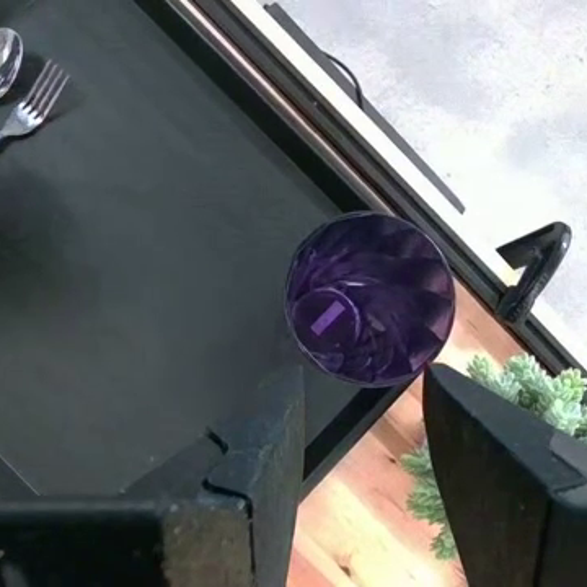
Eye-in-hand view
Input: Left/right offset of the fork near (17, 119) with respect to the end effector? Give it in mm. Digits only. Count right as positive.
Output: -252
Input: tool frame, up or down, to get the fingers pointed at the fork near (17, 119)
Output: up
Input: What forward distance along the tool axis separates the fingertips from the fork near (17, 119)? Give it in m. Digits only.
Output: 0.342
